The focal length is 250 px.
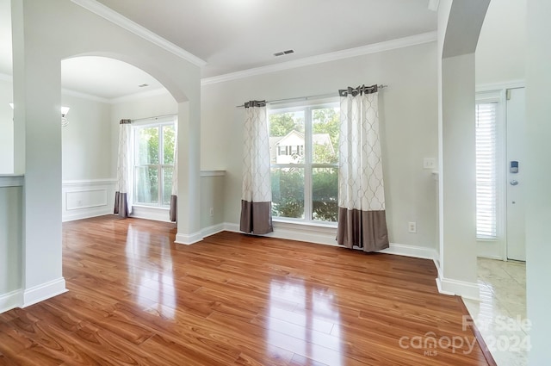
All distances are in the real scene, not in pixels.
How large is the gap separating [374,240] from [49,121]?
11.3 ft

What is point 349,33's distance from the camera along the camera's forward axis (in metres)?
2.83

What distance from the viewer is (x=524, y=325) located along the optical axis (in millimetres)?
1646

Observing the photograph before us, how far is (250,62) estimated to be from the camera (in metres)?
3.60

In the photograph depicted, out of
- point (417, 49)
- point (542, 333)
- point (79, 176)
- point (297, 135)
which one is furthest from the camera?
point (79, 176)

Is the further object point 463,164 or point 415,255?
point 415,255

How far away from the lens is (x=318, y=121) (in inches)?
139

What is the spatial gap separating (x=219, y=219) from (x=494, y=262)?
3.67 metres

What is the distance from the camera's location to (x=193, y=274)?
2465mm

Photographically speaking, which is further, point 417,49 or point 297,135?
point 297,135

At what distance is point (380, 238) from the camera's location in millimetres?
3002

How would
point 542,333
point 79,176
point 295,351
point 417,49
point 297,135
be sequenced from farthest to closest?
point 79,176, point 297,135, point 417,49, point 295,351, point 542,333

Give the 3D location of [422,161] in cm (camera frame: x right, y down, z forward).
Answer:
(173, -25, 290)

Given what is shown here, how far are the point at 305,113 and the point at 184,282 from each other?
105 inches

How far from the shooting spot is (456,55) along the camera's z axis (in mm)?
2002

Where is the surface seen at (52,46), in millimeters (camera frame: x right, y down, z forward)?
(-1834, -1121, 2025)

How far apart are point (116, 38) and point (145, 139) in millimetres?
3032

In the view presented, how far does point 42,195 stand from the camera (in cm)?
198

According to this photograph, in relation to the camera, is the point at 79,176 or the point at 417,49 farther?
the point at 79,176

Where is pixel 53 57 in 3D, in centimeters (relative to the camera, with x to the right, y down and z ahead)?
(-183, -104, 203)

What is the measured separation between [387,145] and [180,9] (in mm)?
2716

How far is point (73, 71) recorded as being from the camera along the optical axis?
12.9ft

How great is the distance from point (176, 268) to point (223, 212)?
1.65 meters
